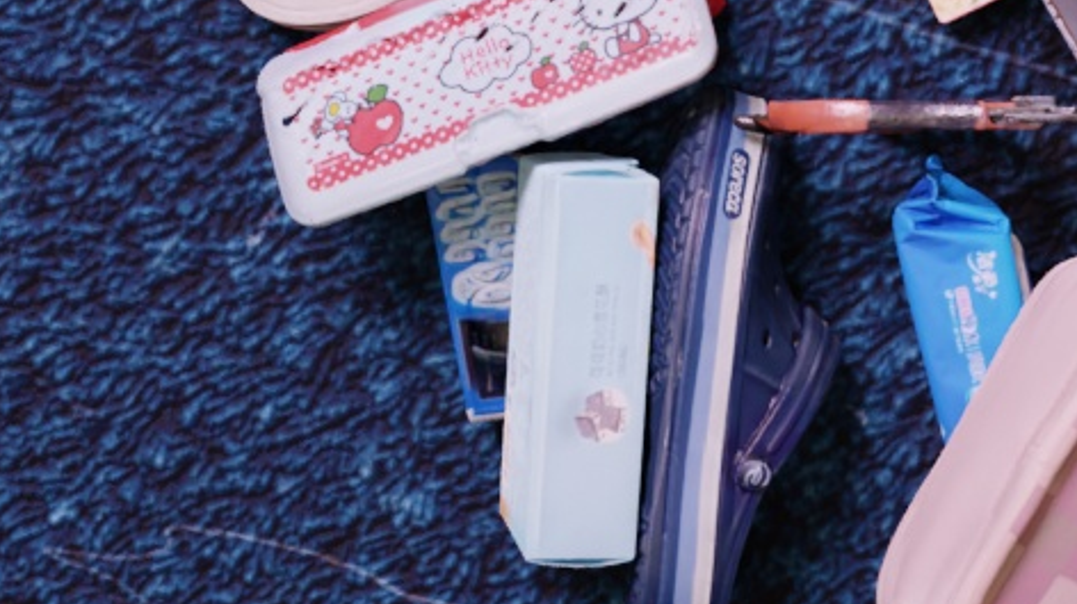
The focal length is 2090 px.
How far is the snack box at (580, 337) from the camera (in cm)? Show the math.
Edge pixels: (591, 157), (565, 567)
Physical size across the view ≈ 18.0 cm
Size in the image = sqrt((591 - 565)^2 + (567 - 157)^2) = 411 px
Distance from the camera = focal length * physical size / size in the image = 2090 * 18.0 / 411 = 91.5 cm
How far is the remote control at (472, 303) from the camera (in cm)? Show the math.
Edge pixels: (489, 162), (472, 421)
Physical size across the view ≈ 11.9 cm
Size in the image = sqrt((489 - 472)^2 + (421 - 162)^2) = 260 px
Distance from the camera = focal length * physical size / size in the image = 2090 * 11.9 / 260 = 95.7 cm
